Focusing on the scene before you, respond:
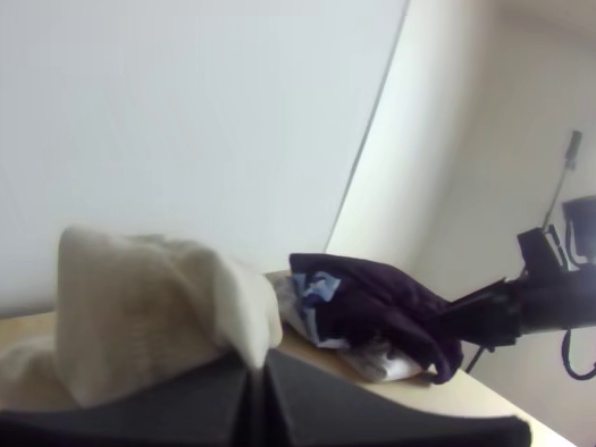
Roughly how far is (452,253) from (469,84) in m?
0.80

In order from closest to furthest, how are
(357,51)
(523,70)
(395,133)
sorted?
(357,51)
(395,133)
(523,70)

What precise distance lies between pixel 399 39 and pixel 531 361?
4.851ft

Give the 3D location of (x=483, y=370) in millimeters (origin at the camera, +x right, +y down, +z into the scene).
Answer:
(917, 685, 1656)

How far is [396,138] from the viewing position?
49.18 inches

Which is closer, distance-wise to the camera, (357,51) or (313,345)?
(313,345)

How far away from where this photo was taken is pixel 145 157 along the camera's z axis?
0.60 m

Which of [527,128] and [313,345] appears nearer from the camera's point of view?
[313,345]

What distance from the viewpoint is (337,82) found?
35.63 inches

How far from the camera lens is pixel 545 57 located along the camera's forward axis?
145.0 centimetres

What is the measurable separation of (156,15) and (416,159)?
1138 millimetres

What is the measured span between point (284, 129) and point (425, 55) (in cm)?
67.3

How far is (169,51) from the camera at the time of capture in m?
0.55

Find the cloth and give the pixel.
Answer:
(164, 301)

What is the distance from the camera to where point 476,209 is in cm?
171.4

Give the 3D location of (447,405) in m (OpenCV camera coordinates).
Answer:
(0.244, 0.279, 0.539)

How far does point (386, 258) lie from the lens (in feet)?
5.33

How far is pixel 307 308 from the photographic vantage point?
1.920 feet
